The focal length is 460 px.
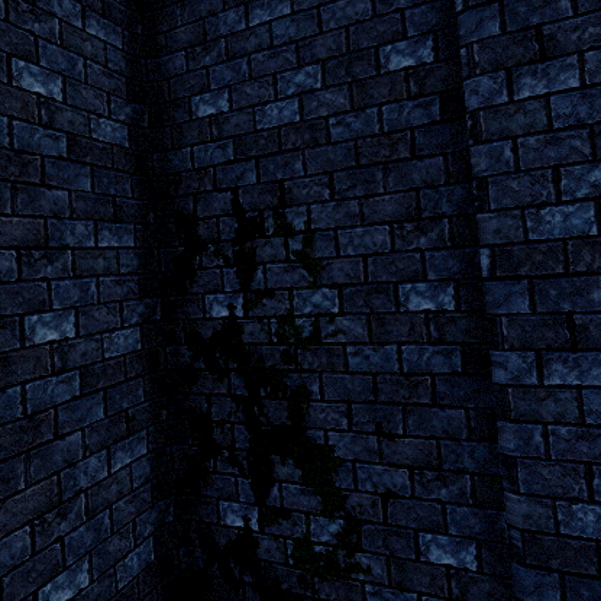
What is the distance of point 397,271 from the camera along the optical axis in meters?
2.98

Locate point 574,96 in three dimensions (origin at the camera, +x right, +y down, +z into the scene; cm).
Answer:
(138, -104, 223)

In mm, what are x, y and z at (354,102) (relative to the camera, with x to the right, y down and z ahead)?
(361, -1339, 2965)

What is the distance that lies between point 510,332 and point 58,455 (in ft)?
8.96

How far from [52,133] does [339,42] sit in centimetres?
199

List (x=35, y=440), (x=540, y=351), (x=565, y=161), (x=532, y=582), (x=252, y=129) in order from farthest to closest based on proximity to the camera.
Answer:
(x=252, y=129)
(x=35, y=440)
(x=532, y=582)
(x=540, y=351)
(x=565, y=161)

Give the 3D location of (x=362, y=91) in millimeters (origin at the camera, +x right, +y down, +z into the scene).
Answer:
(416, -1396, 2934)

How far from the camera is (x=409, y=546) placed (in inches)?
124

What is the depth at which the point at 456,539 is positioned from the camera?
3.03 metres

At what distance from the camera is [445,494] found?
9.94ft

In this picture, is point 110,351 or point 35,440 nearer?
point 35,440

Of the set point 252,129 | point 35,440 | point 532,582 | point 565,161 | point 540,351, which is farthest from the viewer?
point 252,129

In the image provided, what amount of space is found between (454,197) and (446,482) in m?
1.75

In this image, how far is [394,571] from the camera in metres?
3.22

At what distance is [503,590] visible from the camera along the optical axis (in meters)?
2.96

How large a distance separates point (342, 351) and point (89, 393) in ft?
5.59

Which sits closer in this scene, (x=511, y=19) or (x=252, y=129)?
(x=511, y=19)

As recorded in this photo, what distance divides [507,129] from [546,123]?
0.60ft

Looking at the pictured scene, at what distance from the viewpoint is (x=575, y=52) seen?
7.24ft

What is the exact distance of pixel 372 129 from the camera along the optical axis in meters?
2.94

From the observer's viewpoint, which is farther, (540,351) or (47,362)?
(47,362)

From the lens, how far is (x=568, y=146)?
228cm

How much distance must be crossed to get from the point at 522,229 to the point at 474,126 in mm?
615
